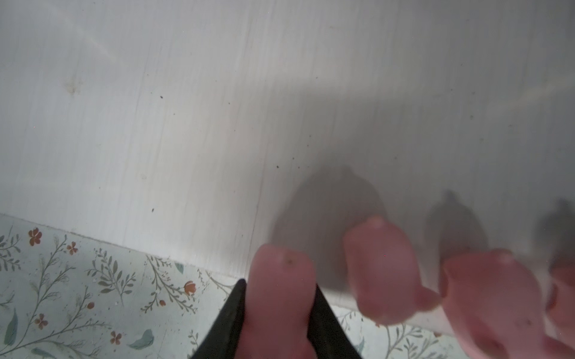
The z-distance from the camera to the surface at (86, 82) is 13.3 cm.
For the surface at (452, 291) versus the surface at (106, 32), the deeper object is the surface at (106, 32).
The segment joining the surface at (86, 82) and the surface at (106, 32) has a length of 3.4 cm.
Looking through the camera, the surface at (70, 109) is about 13.4 cm away.
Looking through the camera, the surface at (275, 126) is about 11.8 cm away.
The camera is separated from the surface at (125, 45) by 13.1 cm.
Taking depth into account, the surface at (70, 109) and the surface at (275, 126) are 13.8 cm apart.
